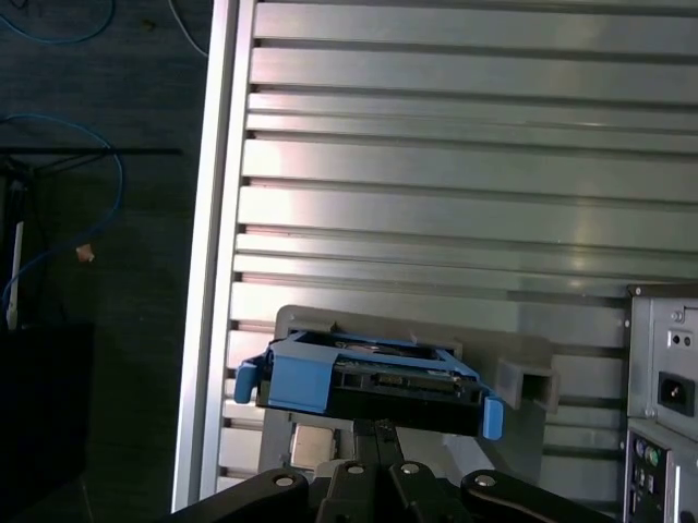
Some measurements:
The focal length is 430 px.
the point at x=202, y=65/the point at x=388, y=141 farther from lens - The point at x=202, y=65
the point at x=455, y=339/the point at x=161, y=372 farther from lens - The point at x=161, y=372
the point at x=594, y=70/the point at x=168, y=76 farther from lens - The point at x=168, y=76
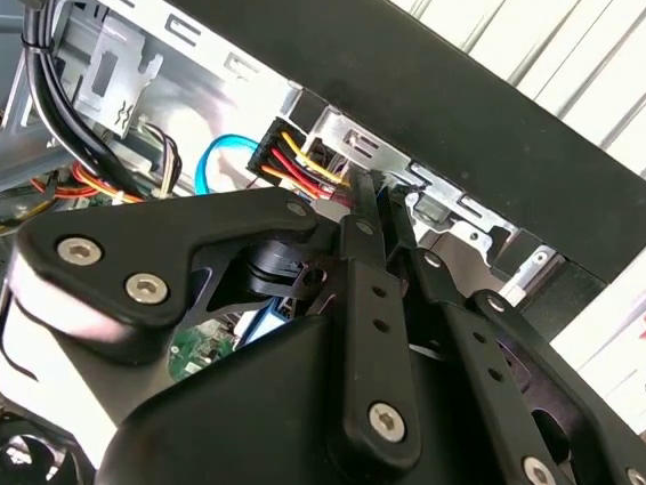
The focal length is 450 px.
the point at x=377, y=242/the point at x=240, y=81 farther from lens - The point at x=240, y=81
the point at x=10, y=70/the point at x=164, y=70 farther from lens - The point at x=164, y=70
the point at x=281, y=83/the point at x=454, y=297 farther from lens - The point at x=281, y=83
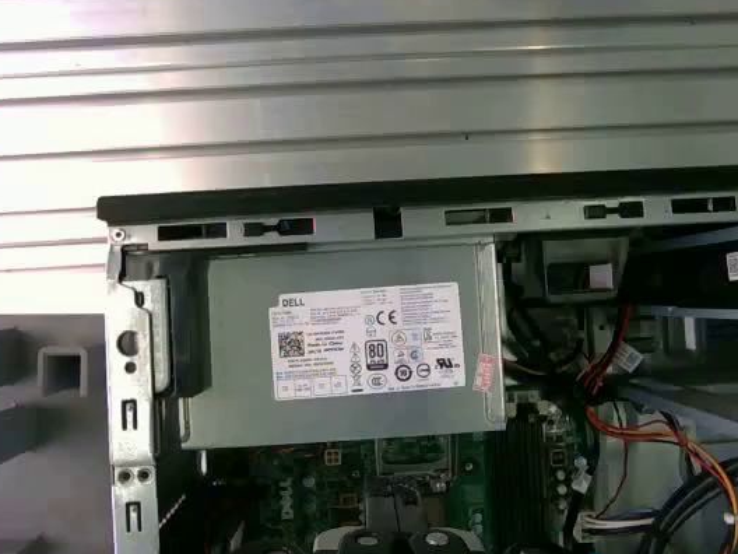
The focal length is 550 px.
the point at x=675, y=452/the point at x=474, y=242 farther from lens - The point at x=675, y=452
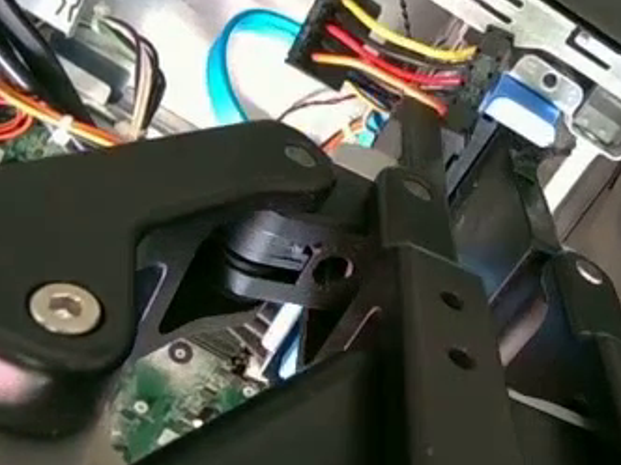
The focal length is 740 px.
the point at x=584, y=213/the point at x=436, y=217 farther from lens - The point at x=584, y=213
